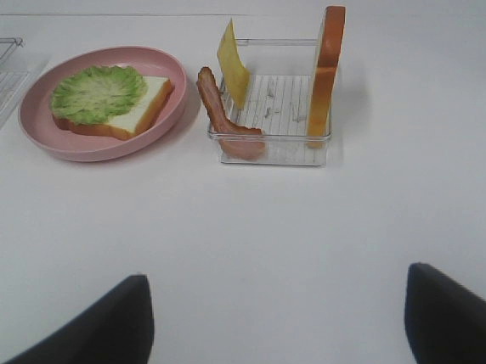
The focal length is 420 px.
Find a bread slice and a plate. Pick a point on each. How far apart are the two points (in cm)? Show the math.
Bread slice: at (331, 33), depth: about 42.0 cm
Plate: at (70, 146), depth: about 50.5 cm
Offset across the image: about 31.4 cm
Depth offset = 50.5 - 42.0 = 8.5 cm
Distance = sqrt(offset across the image^2 + depth offset^2) = sqrt(31.4^2 + 8.5^2) = 32.5 cm
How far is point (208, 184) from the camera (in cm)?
46.7
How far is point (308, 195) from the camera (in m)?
0.450
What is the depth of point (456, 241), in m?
0.405
